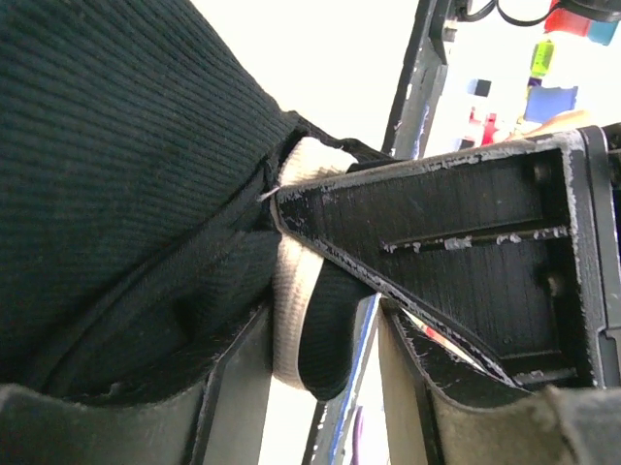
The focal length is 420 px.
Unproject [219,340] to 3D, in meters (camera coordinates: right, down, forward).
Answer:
(-0.021, 0.026, 0.102)

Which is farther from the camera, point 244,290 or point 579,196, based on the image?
point 244,290

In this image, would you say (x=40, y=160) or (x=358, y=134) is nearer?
(x=40, y=160)

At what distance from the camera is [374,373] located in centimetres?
48.0

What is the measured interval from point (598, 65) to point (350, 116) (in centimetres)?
273.8

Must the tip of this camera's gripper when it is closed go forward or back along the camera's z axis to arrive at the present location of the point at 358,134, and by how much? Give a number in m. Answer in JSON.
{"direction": "forward", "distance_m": 0.071}

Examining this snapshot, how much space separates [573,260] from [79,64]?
111 millimetres

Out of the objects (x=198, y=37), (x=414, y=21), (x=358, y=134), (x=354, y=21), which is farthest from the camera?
(x=414, y=21)

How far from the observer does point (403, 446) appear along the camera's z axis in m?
0.096

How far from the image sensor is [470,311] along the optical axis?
0.115 meters

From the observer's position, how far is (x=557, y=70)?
2.263m

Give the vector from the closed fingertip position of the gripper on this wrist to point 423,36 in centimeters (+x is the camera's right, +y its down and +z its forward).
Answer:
(7.3, -16.2, 13.7)

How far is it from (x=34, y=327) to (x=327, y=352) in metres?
0.080

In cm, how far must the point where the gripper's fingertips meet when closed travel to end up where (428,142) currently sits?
29.8

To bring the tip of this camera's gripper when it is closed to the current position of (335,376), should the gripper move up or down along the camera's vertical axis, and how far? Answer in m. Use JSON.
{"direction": "down", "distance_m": 0.022}

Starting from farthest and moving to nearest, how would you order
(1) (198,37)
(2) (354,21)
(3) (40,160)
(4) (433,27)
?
(4) (433,27), (2) (354,21), (1) (198,37), (3) (40,160)

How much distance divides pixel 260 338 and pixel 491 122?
100.4 cm

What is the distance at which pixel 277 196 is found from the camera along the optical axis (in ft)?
0.406

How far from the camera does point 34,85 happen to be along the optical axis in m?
0.064

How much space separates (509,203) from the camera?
10.7 cm

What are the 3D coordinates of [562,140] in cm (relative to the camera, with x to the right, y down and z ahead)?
(6.0, -2.2, 9.4)

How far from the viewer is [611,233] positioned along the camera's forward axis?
0.309ft

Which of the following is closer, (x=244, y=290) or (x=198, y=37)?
(x=198, y=37)

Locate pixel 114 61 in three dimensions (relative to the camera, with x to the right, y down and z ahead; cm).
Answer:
(-3.4, -3.0, 7.5)

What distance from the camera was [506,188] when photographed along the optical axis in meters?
0.107

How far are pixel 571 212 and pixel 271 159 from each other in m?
0.082

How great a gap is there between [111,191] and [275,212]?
51mm
